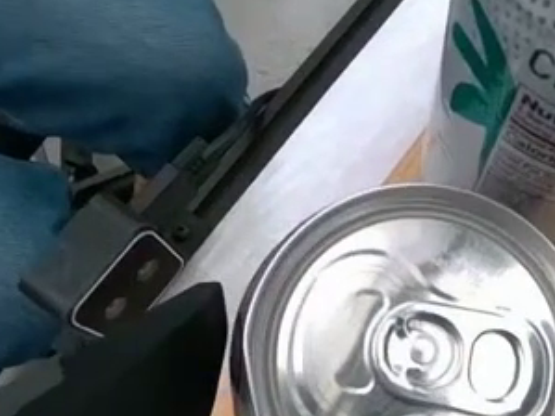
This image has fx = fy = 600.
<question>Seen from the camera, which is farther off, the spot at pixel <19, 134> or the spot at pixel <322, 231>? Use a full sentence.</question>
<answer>Between the spot at pixel <19, 134> and the spot at pixel <322, 231>, the object deeper in the scene is the spot at pixel <19, 134>.</answer>
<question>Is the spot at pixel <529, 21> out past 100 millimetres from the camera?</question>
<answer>nope</answer>
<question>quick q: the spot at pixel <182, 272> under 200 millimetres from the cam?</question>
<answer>nope</answer>
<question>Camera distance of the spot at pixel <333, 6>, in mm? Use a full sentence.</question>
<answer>Along the camera's viewing axis, the spot at pixel <333, 6> is 1191 millimetres out.</answer>
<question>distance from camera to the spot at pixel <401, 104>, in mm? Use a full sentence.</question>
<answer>Measured from the camera, the spot at pixel <401, 104> is 288 millimetres away.</answer>
